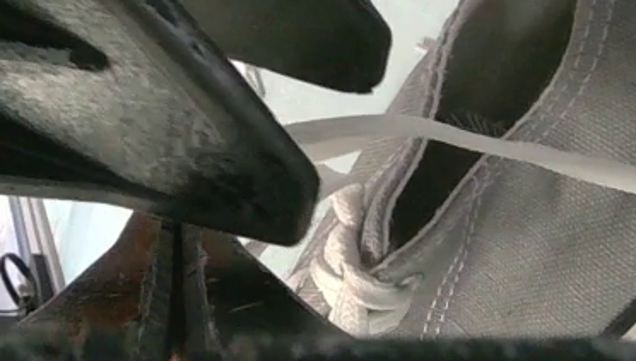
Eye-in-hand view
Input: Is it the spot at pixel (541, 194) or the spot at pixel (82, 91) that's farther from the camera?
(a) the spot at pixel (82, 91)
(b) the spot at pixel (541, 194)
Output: b
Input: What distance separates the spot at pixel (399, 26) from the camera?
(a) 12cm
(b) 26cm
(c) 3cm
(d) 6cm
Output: b
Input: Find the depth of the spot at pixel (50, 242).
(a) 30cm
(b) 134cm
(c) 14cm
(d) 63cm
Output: d
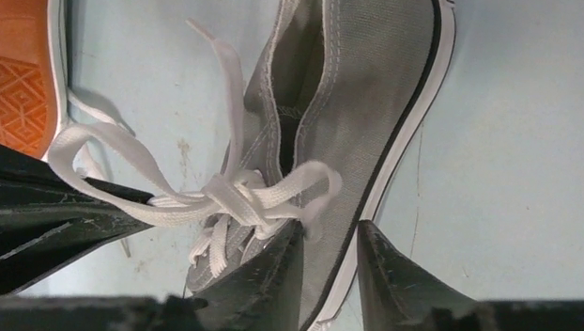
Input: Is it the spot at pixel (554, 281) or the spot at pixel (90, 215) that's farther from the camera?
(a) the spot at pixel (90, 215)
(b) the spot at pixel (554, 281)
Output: a
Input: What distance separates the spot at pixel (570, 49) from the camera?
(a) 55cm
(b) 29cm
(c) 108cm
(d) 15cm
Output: d
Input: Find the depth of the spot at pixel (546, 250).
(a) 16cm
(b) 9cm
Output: a
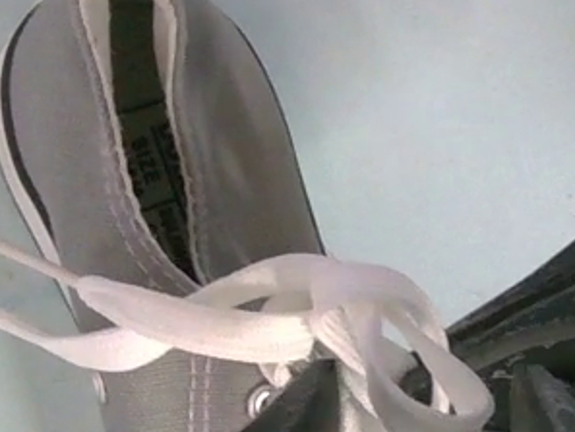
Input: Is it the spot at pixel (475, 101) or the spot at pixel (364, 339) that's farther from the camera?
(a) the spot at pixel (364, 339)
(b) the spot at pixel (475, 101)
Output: b
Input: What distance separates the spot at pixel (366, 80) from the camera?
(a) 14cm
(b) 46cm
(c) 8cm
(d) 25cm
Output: d
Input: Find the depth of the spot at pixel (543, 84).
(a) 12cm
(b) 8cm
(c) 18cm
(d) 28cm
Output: d
